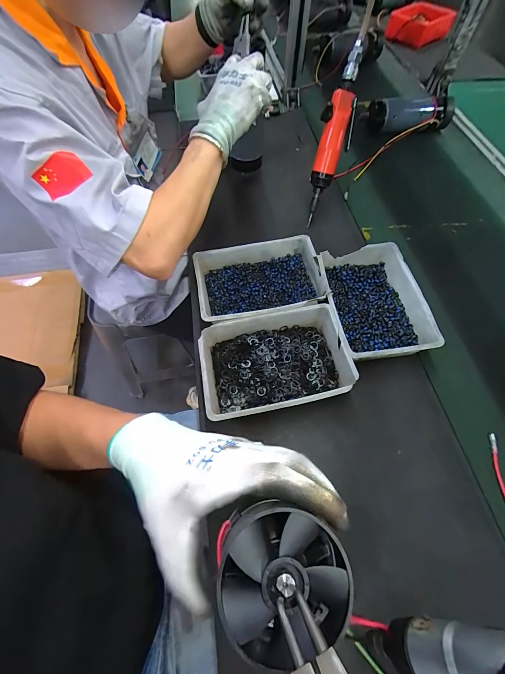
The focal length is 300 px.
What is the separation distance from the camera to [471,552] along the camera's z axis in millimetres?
351

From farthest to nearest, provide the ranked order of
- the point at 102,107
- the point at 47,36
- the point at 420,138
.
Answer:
the point at 420,138, the point at 102,107, the point at 47,36

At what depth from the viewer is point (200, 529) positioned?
21.4 centimetres

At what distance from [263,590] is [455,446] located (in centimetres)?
36.5

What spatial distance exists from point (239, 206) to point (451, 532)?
74.6 cm

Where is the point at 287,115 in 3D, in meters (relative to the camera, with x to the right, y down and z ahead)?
(0.103, -0.644, 0.864)

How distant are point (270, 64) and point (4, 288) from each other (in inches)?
58.59

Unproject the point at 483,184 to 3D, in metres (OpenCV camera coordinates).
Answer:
(0.539, -0.354, 0.694)

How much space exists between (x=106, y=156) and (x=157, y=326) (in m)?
0.45

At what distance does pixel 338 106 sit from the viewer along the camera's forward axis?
502 millimetres

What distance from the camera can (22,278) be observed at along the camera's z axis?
1.46 m

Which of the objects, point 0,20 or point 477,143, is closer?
point 0,20

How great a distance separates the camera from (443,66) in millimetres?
862

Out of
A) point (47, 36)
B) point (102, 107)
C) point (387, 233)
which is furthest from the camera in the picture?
point (387, 233)

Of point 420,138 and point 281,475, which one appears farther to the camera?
point 420,138

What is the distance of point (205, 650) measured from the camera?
0.41 meters

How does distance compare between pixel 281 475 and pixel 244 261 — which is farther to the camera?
pixel 244 261

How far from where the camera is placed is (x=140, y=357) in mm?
1354

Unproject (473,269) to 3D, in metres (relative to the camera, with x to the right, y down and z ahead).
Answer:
(0.455, -0.138, 0.613)

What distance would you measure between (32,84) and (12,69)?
0.03 m

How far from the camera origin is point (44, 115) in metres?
0.34

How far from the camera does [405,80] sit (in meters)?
0.98

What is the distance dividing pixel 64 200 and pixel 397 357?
1.663ft
